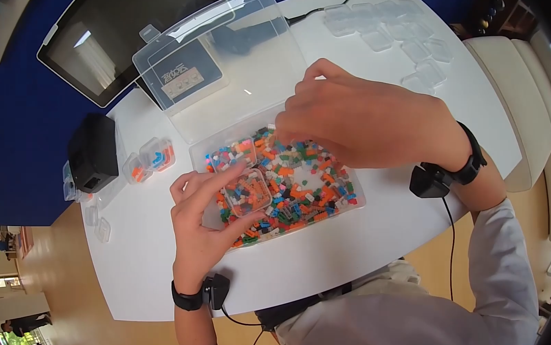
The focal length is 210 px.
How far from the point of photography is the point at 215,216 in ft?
1.070

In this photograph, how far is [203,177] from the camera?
27.6 cm

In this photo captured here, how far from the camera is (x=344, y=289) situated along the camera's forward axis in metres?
0.358

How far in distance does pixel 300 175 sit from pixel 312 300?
0.899 ft

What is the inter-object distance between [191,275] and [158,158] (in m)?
0.226

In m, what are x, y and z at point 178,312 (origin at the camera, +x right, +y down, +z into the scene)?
(-0.165, 0.243, 0.277)

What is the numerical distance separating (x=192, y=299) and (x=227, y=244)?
4.42 inches

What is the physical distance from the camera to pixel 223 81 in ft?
1.251

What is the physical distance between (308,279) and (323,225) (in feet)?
0.298

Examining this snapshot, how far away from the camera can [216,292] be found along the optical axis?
11.04 inches

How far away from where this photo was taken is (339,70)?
188mm

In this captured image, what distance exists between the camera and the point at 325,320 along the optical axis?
1.001ft

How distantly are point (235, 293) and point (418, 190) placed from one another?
322 mm

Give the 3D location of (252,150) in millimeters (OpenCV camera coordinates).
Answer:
(-37, -36, 341)

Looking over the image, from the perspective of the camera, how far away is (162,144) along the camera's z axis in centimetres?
37.3

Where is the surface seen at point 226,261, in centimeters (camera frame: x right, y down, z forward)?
(-8.2, 15.0, 32.8)

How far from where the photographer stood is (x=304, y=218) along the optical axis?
30.6 cm

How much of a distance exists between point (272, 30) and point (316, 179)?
31.6 cm
